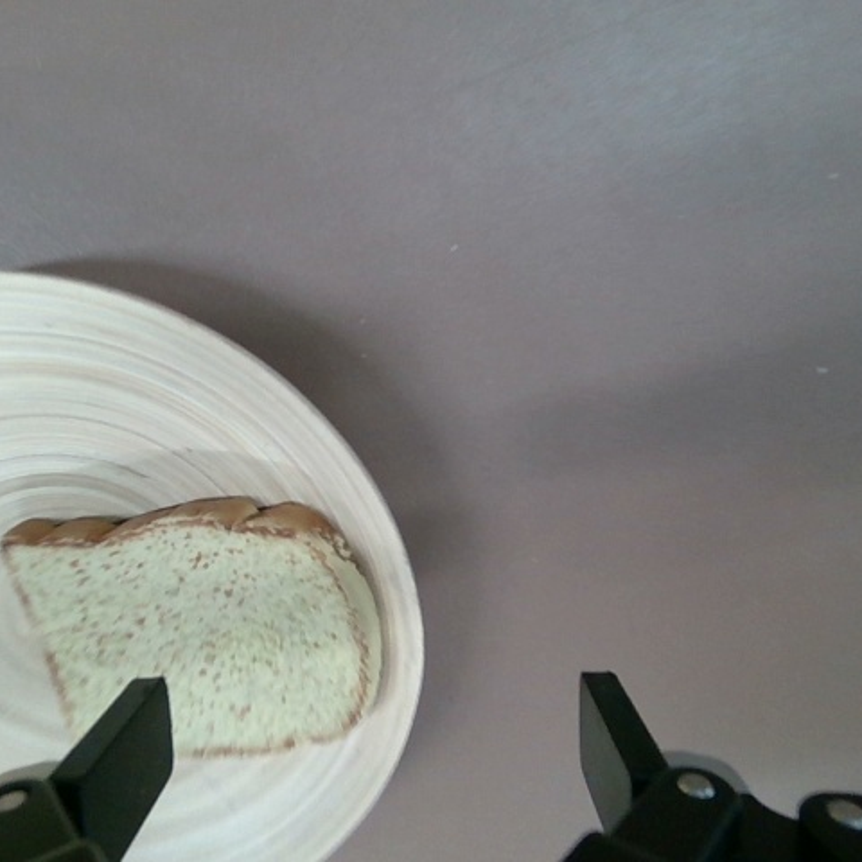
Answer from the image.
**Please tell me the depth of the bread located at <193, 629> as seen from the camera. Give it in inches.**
approximately 10.6 in

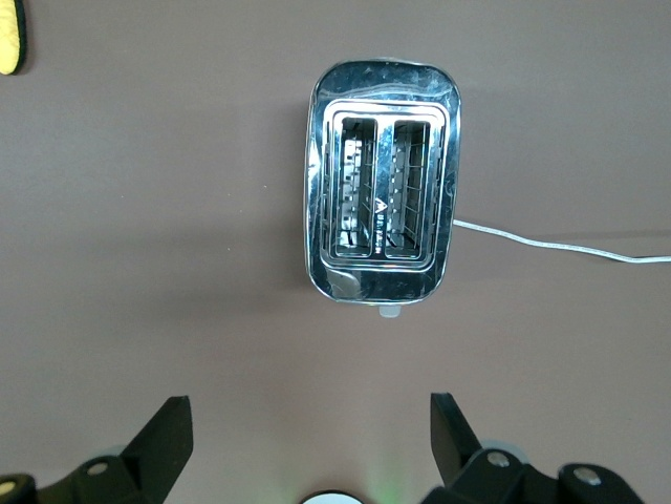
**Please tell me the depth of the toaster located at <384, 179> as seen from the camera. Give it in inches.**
approximately 16.2 in

